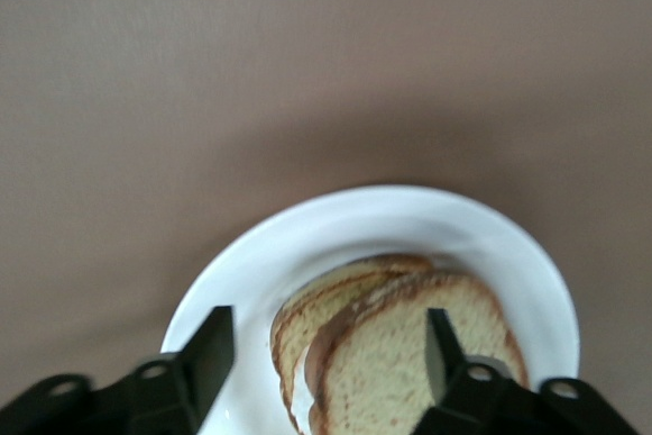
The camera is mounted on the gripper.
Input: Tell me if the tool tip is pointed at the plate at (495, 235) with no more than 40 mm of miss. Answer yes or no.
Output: No
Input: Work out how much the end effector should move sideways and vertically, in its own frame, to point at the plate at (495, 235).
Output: Right 78 mm / up 20 mm
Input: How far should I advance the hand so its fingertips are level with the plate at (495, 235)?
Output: 56 mm
